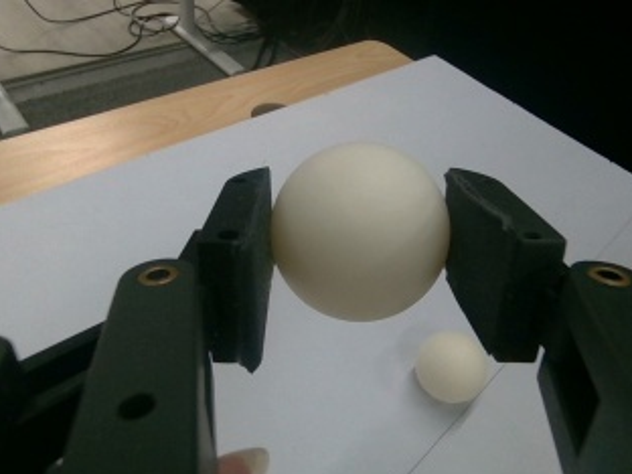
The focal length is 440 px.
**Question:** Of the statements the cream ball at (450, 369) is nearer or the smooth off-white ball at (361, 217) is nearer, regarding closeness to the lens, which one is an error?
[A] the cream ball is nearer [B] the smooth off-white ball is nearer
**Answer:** [A]

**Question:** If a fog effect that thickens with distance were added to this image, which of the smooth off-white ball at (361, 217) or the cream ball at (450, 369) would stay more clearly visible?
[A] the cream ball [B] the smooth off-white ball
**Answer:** [B]

